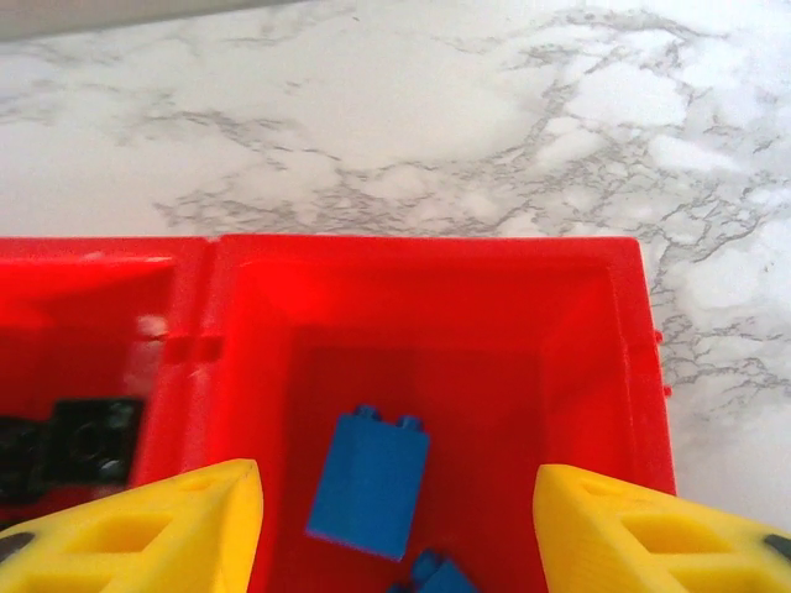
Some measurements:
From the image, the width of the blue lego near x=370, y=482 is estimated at 3.1 cm.
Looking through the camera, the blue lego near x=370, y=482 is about 15.5 cm away.
